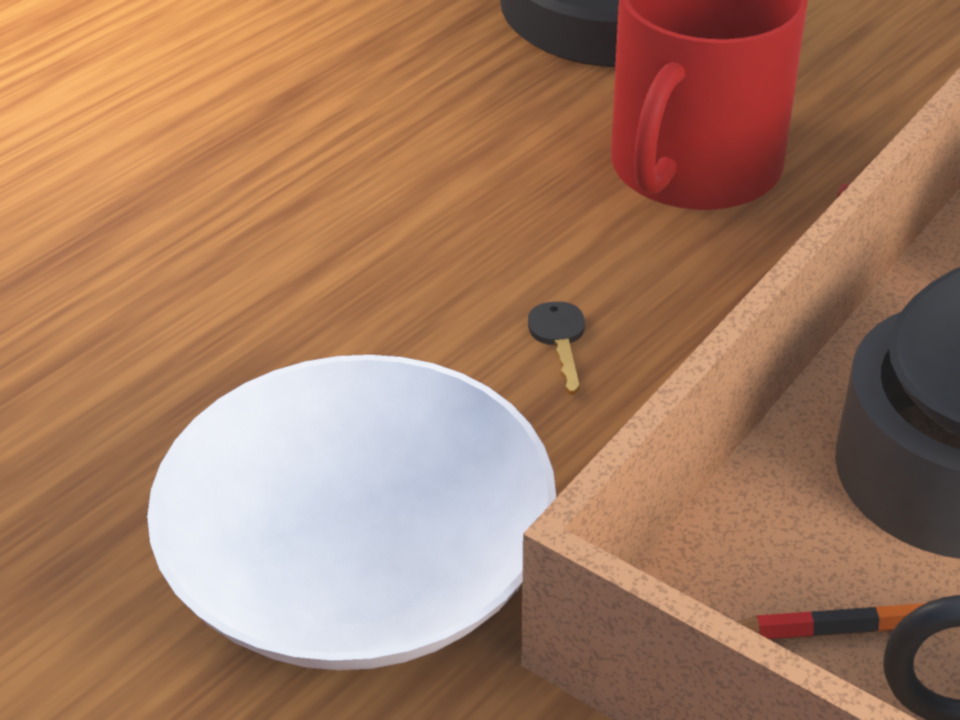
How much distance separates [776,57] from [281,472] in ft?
0.991

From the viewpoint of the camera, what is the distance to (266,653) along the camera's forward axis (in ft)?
1.817

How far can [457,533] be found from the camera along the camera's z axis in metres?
0.636

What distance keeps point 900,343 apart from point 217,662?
11.34 inches

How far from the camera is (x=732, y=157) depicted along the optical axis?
773 mm

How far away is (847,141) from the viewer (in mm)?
834

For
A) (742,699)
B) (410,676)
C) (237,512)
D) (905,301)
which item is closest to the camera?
(742,699)

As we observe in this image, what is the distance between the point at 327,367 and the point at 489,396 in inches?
2.71

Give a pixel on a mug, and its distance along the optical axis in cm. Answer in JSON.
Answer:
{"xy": [704, 98], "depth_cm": 74.9}

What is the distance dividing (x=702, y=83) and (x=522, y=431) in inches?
8.43

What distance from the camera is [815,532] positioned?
0.636 meters

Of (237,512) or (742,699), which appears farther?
(237,512)

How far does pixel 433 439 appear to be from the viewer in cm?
65.5

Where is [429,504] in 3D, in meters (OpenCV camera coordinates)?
(-0.020, 0.058, 0.647)

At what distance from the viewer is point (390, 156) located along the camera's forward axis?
0.830 m

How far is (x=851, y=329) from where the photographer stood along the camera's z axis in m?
0.723

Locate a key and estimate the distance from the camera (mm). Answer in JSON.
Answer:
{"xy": [559, 333], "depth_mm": 723}

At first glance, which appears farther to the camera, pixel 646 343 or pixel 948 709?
pixel 646 343

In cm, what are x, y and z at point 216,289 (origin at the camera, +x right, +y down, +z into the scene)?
(-12.4, -3.3, 75.4)
